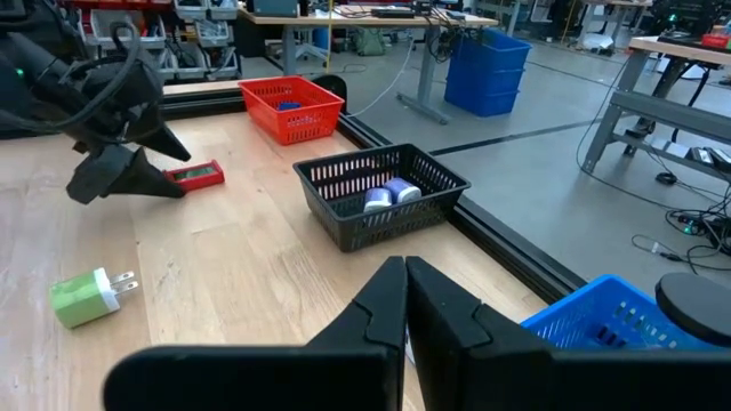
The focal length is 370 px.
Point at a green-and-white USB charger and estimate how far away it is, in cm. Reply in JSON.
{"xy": [85, 295], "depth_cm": 26.0}
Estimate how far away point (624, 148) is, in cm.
256.7
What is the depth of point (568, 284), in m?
0.32
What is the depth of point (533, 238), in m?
1.65
